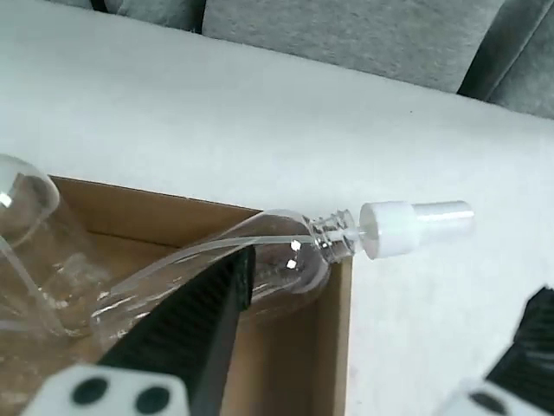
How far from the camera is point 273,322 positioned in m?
0.201

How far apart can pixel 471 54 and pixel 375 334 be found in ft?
0.809

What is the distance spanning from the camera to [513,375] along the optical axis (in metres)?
0.078

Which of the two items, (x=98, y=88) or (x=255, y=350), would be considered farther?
(x=98, y=88)

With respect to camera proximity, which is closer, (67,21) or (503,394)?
(503,394)

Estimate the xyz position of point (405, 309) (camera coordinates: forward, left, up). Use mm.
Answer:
(210, -65, -54)

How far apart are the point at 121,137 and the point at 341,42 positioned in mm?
197

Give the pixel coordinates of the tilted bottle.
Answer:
[277,251]

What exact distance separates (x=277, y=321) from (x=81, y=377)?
0.135m

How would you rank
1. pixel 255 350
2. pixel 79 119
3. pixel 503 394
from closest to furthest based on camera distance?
pixel 503 394 < pixel 255 350 < pixel 79 119

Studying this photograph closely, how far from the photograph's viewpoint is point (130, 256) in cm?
21.6

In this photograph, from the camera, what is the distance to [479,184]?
26.5 cm

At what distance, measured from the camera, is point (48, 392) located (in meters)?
0.070

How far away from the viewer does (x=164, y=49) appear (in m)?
0.315

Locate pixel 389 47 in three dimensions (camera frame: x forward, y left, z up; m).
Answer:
(0.333, -0.090, 0.137)

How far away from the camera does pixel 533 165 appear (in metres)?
0.281

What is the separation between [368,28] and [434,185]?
0.149m

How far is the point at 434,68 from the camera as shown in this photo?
0.338 m
